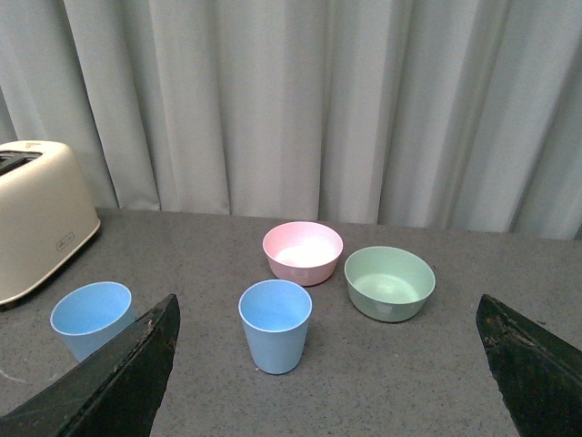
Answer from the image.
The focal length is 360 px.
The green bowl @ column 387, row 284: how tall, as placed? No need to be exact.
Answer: 47 mm
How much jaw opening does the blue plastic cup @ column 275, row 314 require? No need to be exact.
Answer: 64 mm
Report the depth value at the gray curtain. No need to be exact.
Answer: 577 mm
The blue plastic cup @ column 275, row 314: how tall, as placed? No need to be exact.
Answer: 81 mm
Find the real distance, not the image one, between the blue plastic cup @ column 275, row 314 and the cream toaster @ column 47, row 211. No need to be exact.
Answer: 365 mm
